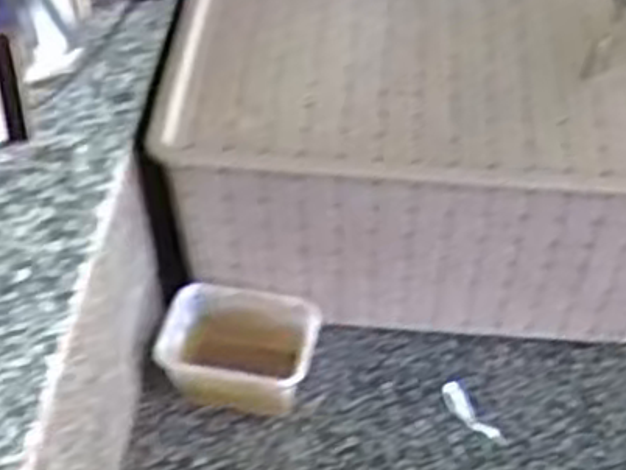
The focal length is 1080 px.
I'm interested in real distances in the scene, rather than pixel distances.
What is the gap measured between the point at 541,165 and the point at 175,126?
0.26 metres

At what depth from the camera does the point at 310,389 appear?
816 mm

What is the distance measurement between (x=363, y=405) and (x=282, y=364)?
6.8 centimetres

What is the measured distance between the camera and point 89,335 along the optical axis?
674mm

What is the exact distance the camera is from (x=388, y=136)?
761 millimetres

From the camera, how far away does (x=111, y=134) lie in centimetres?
75.3

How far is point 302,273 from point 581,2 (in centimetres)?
33.0

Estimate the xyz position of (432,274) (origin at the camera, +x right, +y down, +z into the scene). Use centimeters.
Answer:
(8.9, 3.0, 80.0)

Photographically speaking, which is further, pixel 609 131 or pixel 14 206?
pixel 609 131

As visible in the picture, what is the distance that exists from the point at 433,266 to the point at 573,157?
0.13 meters

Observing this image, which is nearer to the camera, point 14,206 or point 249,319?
point 14,206

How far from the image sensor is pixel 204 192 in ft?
2.49

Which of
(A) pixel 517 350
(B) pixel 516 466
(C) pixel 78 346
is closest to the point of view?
(C) pixel 78 346

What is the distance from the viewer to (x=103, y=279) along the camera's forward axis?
0.70 metres

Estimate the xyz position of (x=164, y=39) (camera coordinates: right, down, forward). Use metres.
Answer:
(-0.112, -0.148, 0.829)

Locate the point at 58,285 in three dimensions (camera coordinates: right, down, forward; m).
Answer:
(-0.152, 0.030, 0.655)

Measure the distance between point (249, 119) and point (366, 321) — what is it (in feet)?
0.61

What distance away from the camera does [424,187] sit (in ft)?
2.40

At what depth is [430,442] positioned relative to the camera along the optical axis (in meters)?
0.78

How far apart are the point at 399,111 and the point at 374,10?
0.13 m

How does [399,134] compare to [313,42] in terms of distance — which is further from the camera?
[313,42]

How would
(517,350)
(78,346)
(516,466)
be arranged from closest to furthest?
1. (78,346)
2. (516,466)
3. (517,350)

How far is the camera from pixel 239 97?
78.4 centimetres
